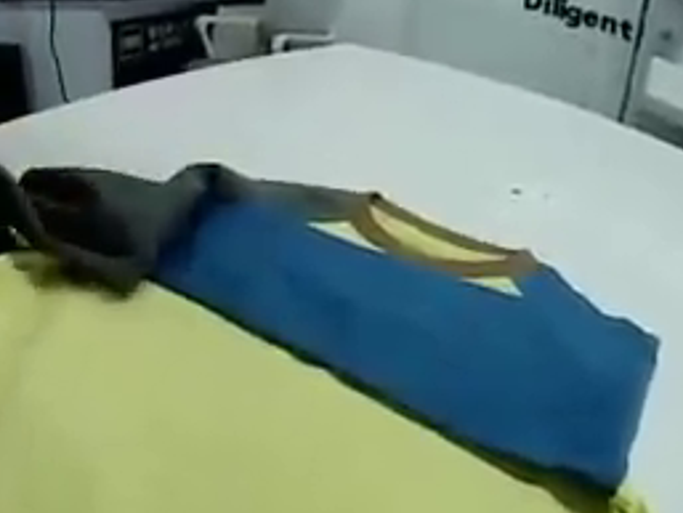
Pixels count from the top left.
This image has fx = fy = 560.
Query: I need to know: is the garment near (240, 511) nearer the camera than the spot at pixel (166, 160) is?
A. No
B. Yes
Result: B.
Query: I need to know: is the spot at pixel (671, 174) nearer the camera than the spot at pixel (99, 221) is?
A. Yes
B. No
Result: B.
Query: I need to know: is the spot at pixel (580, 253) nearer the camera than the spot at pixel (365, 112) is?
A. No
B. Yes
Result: B.
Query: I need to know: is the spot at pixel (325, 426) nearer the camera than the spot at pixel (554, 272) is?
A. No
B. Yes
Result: B.
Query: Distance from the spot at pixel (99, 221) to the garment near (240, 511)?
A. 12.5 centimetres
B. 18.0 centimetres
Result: B.
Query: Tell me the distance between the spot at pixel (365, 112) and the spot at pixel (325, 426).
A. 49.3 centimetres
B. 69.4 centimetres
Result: A.
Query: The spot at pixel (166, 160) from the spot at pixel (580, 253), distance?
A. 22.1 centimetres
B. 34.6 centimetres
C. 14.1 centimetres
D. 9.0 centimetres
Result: B.
